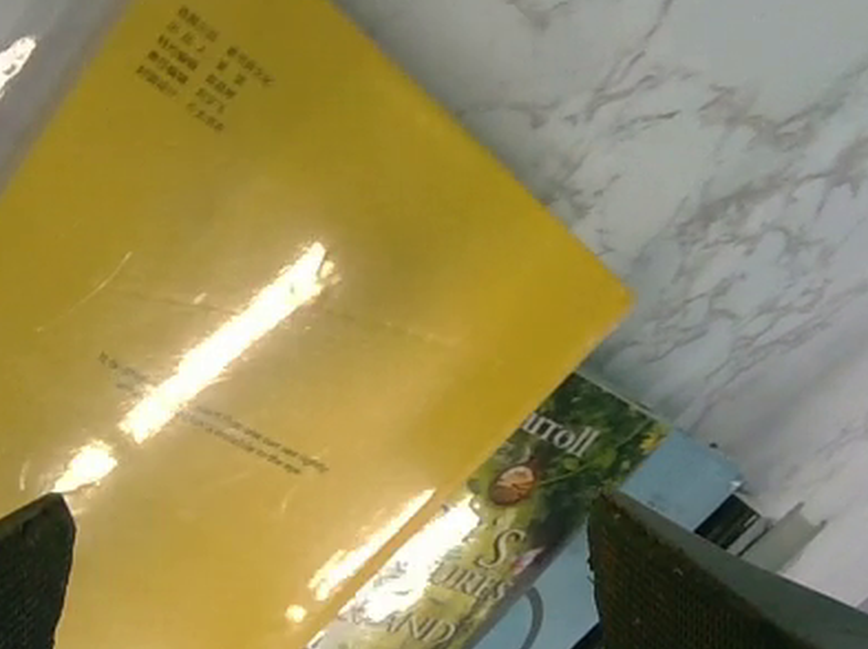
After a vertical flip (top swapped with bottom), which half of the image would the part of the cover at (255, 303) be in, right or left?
left

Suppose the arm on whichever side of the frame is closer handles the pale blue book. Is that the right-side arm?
yes

